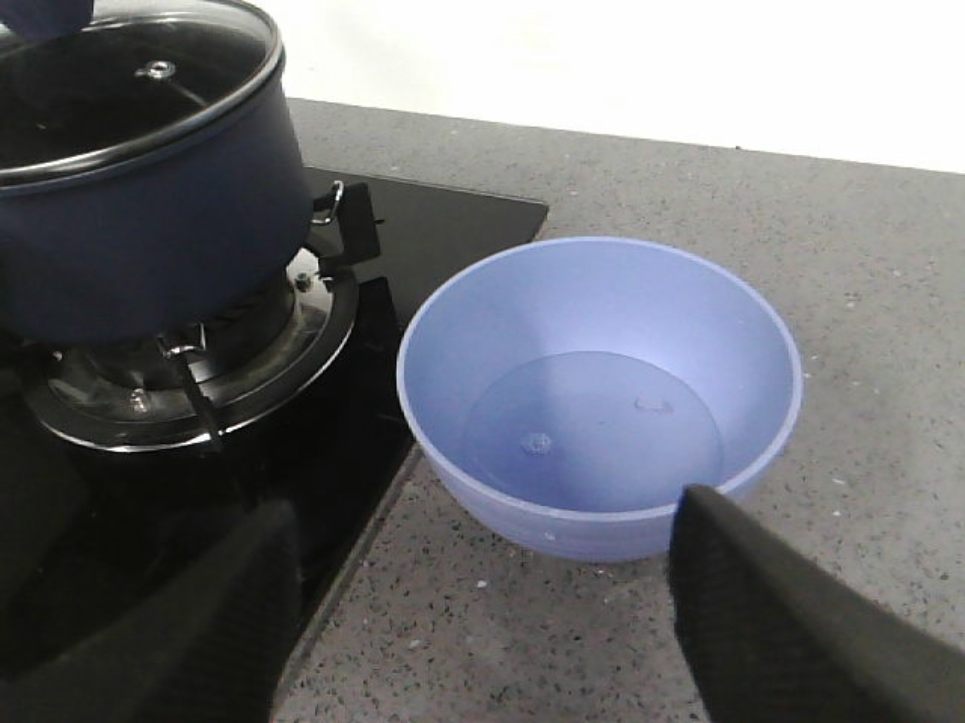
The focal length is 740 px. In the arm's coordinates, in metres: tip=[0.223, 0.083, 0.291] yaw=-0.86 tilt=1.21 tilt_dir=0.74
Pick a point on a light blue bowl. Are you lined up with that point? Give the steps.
Light blue bowl: at (600, 390)
Where the gripper would land if lowered straight down: below the image
Error right in the image ≈ 0.040 m
Error up in the image ≈ 0.171 m
Image right, in the arm's axes = (cos(yaw), sin(yaw)) = (cos(-0.86), sin(-0.86)) = (0.652, -0.758)
Image up, in the arm's axes = (-sin(yaw), cos(yaw)) = (0.758, 0.652)
Move = error right × image right + error up × image up = 0.040 × (0.652, -0.758) + 0.171 × (0.758, 0.652) = (0.156, 0.081) m
Goal = tip + move = (0.223, 0.083) + (0.156, 0.081) = (0.379, 0.164) m
Length of the move = √(0.156² + 0.081²) = 0.176 m
Lined up (within 0.02 m)? 0.176 ≥ 0.02, so no
